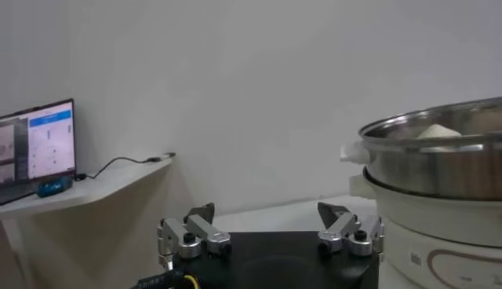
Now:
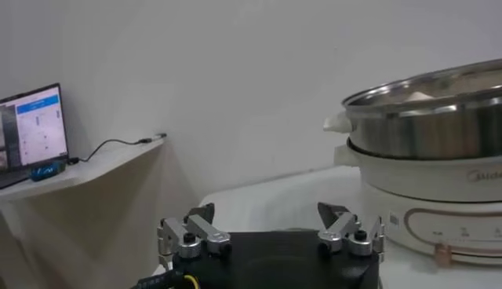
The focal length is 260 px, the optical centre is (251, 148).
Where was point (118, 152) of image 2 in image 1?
[127, 171]
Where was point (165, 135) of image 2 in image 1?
[174, 154]
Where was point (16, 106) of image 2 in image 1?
[29, 119]
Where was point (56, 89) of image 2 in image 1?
[70, 104]
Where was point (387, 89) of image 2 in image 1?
[404, 119]
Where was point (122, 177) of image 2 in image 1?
[128, 194]
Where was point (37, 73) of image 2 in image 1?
[53, 88]
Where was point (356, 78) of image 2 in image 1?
[369, 106]
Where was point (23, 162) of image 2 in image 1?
[30, 176]
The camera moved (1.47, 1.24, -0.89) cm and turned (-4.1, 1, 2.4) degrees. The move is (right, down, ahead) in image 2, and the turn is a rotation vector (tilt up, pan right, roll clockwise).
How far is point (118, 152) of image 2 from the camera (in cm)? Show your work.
Same point in image 1: (127, 171)
Lens distortion: small
Without the rotation = (127, 171) rotated by (4.1, -1, -2.4) degrees = (123, 158)
Disparity in y = 158 - 152 = 6 px, too small to triangulate
Depth: about 69.5 cm
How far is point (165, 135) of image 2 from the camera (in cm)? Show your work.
Same point in image 1: (174, 154)
Lens distortion: small
Without the rotation = (174, 154) rotated by (4.1, -1, -2.4) degrees = (169, 139)
Disparity in x = 169 - 165 = 4 px, too small to triangulate
Depth: about 80.7 cm
